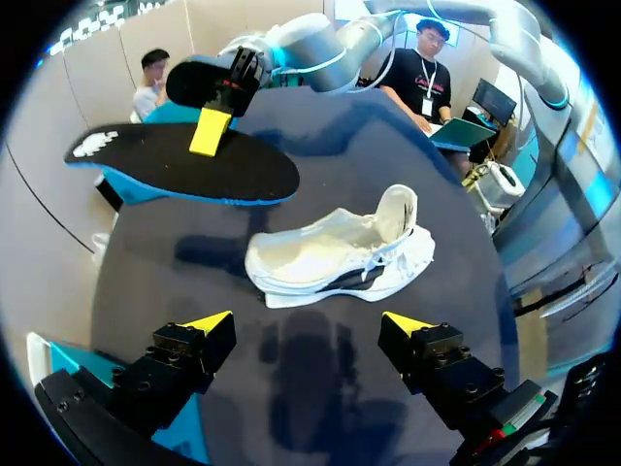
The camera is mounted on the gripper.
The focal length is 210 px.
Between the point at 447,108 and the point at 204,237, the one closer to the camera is the point at 204,237.
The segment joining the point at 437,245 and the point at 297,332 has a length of 30 cm.
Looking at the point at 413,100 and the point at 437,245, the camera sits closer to the point at 437,245.
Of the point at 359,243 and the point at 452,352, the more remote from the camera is the point at 359,243.
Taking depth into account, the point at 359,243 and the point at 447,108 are 142 cm apart.
